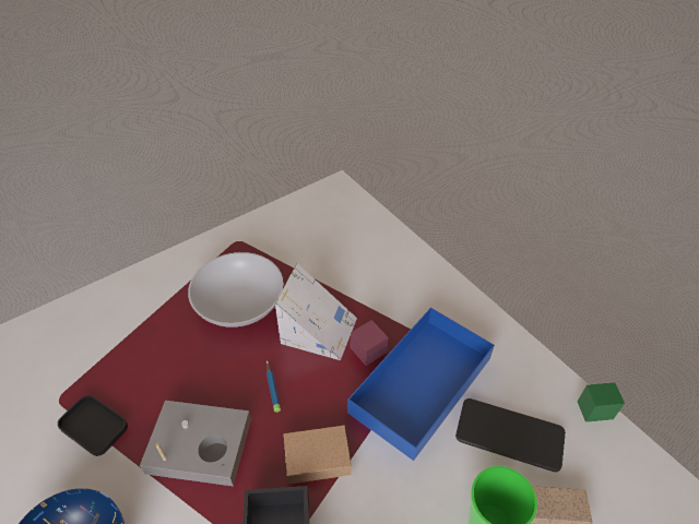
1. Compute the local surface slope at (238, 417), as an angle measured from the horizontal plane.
Around 0°
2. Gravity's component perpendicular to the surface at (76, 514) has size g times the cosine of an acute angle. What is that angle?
Around 43°
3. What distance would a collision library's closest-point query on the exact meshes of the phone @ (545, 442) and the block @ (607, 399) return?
Around 0.04 m
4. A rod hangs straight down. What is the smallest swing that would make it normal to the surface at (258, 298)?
Around 4°
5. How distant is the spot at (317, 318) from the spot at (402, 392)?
Around 0.18 m
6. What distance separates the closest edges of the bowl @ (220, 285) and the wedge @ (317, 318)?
Around 0.02 m
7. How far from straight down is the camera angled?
Around 43°
